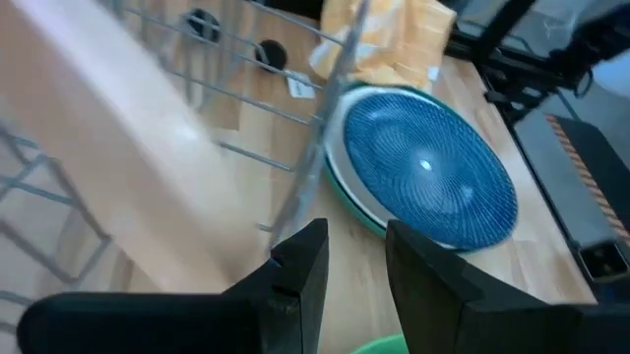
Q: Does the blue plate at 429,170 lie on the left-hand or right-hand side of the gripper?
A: right
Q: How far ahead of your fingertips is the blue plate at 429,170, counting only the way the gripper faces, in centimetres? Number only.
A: 26.3
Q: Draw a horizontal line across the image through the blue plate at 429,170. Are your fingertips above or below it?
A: below
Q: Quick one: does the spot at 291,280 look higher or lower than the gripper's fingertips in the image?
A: lower
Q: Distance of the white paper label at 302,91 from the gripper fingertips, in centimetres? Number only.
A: 34.6
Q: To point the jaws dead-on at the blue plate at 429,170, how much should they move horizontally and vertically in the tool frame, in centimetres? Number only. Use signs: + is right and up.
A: (12.2, -6.3)
